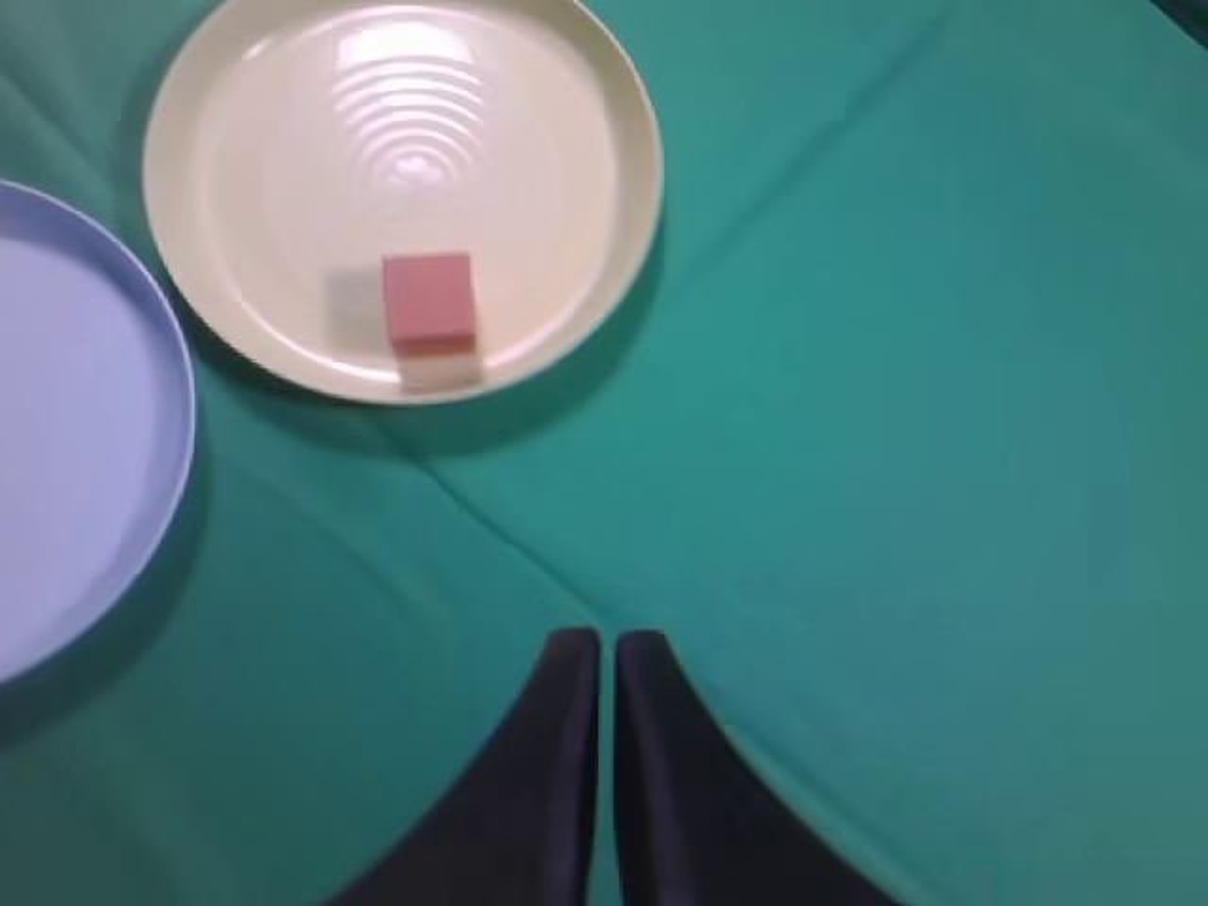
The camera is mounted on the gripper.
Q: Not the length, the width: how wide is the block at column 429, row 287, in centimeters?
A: 3.1
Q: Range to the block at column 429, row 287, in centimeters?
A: 32.6
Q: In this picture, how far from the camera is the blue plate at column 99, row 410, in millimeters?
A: 333
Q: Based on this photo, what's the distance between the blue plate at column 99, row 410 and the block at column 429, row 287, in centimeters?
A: 12.6
